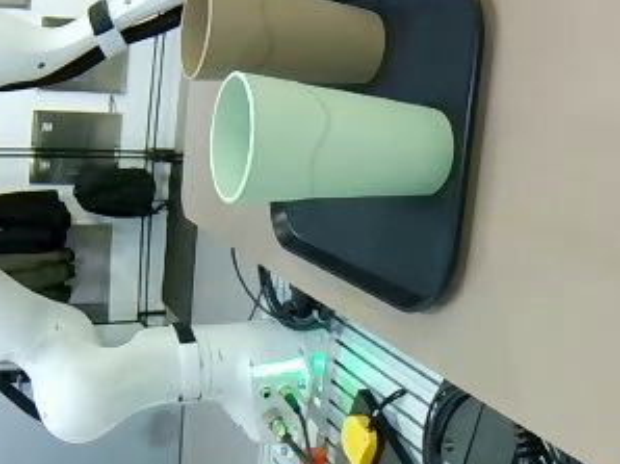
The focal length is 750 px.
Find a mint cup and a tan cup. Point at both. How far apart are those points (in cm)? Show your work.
Mint cup: at (292, 140), depth ≈ 46.0 cm
Tan cup: at (242, 26), depth ≈ 54.1 cm
Difference in the image plane ≈ 12.0 cm
Depth difference = 54.1 - 46.0 = 8.1 cm
Distance = sqrt(difference in the image plane^2 + depth difference^2) = sqrt(12.0^2 + 8.1^2) = 14.5 cm
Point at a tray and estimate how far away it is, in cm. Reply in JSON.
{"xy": [394, 248], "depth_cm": 61.0}
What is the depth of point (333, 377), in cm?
102.4
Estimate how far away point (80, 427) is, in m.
0.973
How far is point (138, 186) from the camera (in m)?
4.194
